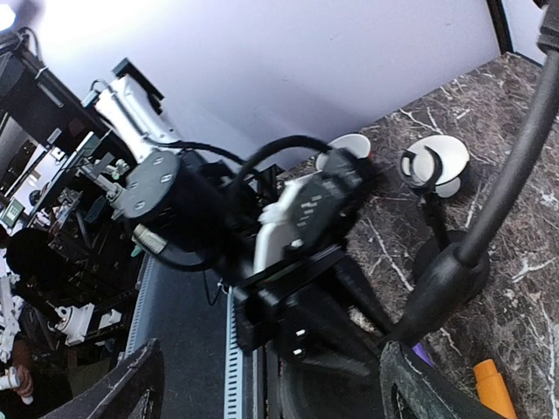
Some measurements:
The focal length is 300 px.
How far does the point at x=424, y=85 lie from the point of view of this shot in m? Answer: 0.648
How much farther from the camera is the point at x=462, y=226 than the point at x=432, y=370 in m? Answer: 0.312
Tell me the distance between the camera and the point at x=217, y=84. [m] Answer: 0.644
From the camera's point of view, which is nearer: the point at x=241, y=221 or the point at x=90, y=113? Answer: point at x=241, y=221
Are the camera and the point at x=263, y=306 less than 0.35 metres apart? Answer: yes
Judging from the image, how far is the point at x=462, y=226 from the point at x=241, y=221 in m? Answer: 0.339
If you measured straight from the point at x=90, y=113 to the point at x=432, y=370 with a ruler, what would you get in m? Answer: 0.833
